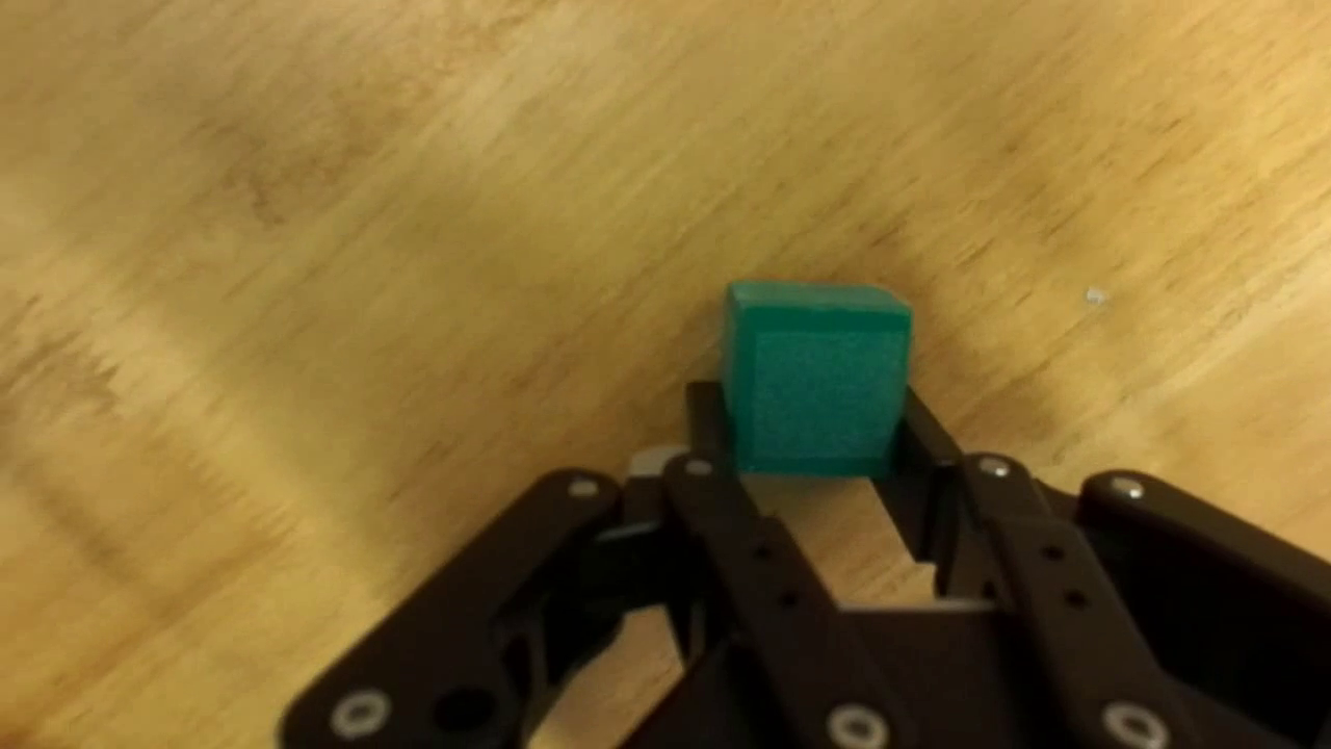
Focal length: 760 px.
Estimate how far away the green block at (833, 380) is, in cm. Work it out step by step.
Physical size ≈ 3.5 cm
Opposite edges: (723, 375), (907, 385)
Size in the image = √((907 - 723)² + (385 - 375)²) = 184 px
Distance from the camera = focal length × physical size / size in the image = 760 × 3.5 / 184 = 14.5 cm
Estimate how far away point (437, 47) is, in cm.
14.6
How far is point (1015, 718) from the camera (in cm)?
7.9
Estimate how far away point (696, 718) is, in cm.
7.9
